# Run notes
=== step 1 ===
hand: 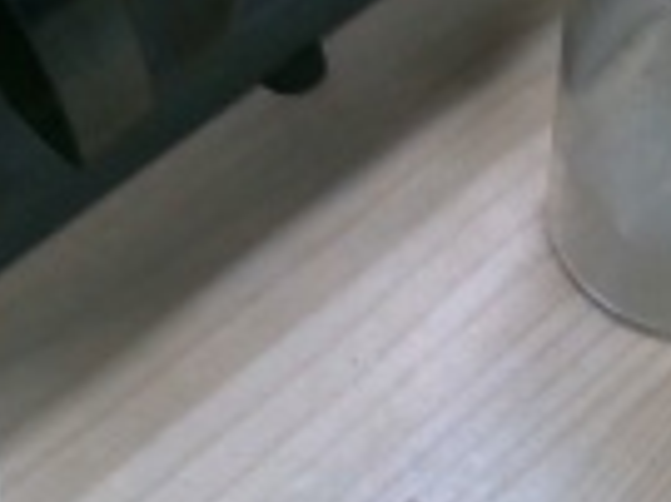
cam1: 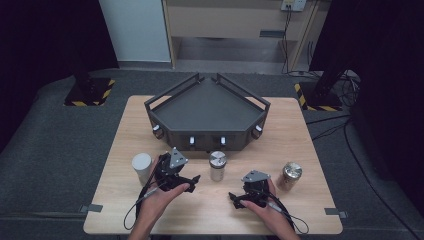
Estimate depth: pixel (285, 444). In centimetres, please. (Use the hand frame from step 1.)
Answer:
21.2 cm
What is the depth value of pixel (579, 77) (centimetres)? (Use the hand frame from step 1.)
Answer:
18.3 cm
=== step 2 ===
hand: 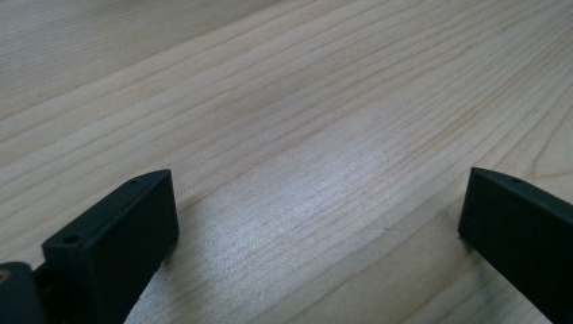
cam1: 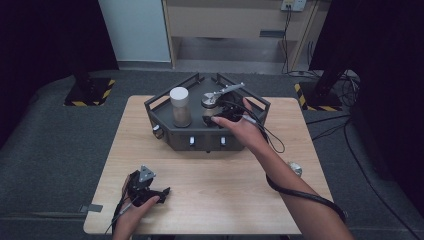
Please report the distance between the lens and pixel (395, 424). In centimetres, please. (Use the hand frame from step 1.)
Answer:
21.3 cm
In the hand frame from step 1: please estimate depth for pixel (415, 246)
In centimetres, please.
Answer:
23.6 cm
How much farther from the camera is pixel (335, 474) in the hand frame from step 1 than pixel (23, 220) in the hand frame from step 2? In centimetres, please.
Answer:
9.0 cm
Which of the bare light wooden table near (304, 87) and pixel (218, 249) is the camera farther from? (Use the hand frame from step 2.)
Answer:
The bare light wooden table near (304, 87)
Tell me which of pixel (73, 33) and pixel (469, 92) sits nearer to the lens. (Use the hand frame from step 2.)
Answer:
Pixel (469, 92)
